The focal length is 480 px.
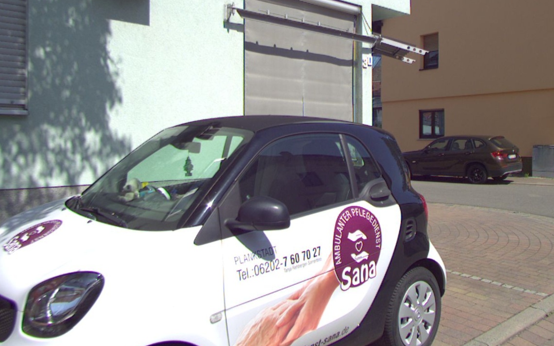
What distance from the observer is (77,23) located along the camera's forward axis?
506 cm

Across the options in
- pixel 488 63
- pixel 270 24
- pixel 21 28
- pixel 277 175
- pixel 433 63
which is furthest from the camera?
pixel 433 63

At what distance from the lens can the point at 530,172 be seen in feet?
54.5

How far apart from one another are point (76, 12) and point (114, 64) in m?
0.64

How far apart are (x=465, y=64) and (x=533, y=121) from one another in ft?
11.5

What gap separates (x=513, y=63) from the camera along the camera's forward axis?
56.6ft

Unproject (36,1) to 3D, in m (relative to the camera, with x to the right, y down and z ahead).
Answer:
(-2.45, -1.68, 4.80)

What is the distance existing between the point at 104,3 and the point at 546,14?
16.1 m

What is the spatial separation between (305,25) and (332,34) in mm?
879

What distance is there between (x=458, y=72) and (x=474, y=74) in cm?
74

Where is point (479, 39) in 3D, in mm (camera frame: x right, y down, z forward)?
(7842, -4980, 18268)

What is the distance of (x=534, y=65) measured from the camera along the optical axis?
16647mm

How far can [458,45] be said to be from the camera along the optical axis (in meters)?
19.0

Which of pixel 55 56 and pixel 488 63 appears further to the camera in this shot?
pixel 488 63

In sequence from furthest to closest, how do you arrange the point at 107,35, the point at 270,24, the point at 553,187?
the point at 553,187
the point at 270,24
the point at 107,35

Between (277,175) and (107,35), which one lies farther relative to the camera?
(107,35)

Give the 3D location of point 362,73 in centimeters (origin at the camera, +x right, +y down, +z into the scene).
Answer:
(146, -163, 805)

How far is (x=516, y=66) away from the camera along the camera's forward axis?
1716cm

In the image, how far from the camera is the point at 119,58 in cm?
539

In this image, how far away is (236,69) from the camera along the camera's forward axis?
251 inches

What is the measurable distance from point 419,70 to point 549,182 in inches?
309

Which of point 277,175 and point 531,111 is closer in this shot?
point 277,175

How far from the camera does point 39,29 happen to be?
4840 mm
